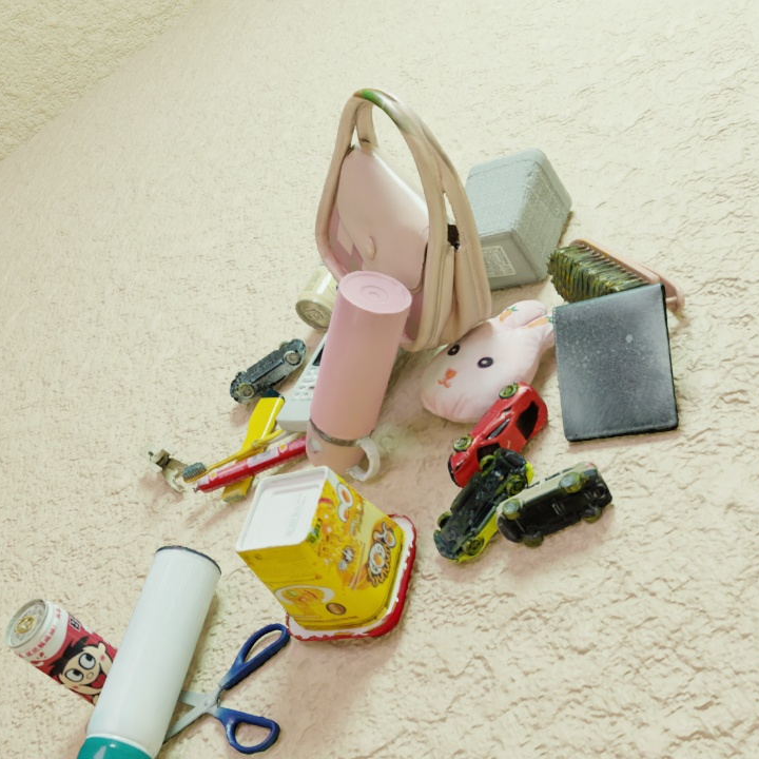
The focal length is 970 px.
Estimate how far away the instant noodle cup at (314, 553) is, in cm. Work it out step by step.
Edge pixels: (234, 547), (416, 546)
Real size across the view ≈ 15.0 cm
Apparent size = √((416 − 234)² + (547 − 546)²) = 182 px
Depth = focal length × real size ÷ apparent size = 970 × 15.0 ÷ 182 = 79.9 cm
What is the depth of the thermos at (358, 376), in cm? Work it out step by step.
Edge pixels: (377, 271), (337, 473)
Real size across the view ≈ 18.9 cm
Apparent size = √((377 − 337)² + (473 − 271)²) = 206 px
Depth = focal length × real size ÷ apparent size = 970 × 18.9 ÷ 206 = 89.0 cm
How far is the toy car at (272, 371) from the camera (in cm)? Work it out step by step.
Edge pixels: (231, 396), (306, 345)
Real size across the view ≈ 10.5 cm
Apparent size = √((306 − 231)² + (396 − 345)²) = 91 px
Depth = focal length × real size ÷ apparent size = 970 × 10.5 ÷ 91 = 111.9 cm
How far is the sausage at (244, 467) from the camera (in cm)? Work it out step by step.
Edge pixels: (196, 488), (305, 444)
Real size across the view ≈ 12.3 cm
Apparent size = √((305 − 196)² + (488 − 444)²) = 118 px
Depth = focal length × real size ÷ apparent size = 970 × 12.3 ÷ 118 = 101.1 cm
